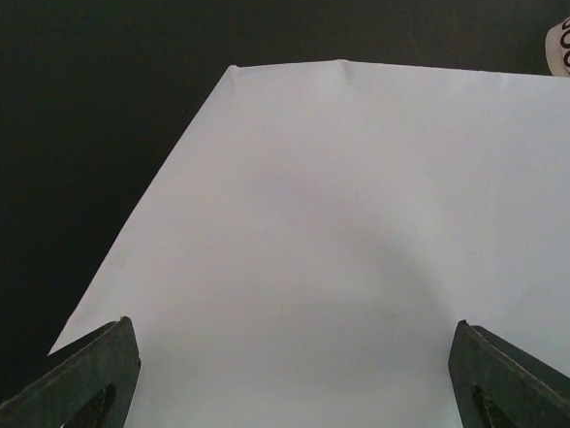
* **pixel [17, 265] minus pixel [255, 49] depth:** -6.1 centimeters.
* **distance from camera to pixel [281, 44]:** 22.3 centimeters.
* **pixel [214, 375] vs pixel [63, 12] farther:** Pixel [63, 12].
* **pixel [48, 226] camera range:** 16.0 centimeters.
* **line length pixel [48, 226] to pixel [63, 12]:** 9.4 centimeters.
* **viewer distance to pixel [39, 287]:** 15.7 centimeters.
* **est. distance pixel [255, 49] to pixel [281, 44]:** 1.9 centimeters.
